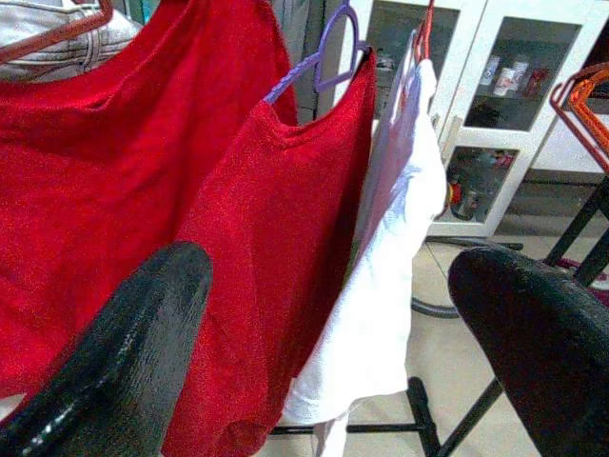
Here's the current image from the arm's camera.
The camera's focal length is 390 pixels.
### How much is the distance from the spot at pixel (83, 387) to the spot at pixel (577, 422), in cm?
about 8 cm

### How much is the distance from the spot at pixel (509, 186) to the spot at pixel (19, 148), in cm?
about 124 cm

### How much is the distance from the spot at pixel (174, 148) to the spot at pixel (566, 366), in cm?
about 30 cm

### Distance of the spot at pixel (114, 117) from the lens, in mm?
about 273 mm

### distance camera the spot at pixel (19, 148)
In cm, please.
about 26 cm

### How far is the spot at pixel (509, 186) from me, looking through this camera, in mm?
about 1186 mm

